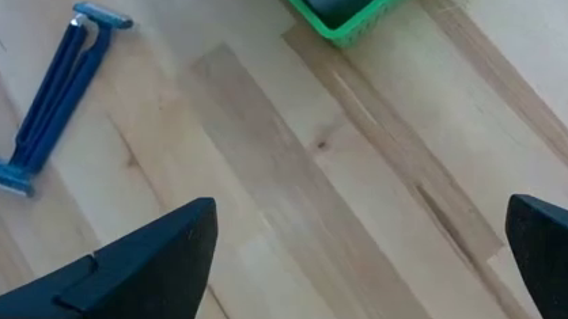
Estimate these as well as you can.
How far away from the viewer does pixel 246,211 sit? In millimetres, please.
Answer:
approximately 269 millimetres
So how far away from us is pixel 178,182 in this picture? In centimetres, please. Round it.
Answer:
approximately 28 centimetres
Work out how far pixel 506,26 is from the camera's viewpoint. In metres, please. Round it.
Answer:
approximately 0.26 metres
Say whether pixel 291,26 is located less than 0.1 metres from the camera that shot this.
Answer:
no
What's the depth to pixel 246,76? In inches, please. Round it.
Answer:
approximately 11 inches
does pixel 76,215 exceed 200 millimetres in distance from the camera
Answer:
yes
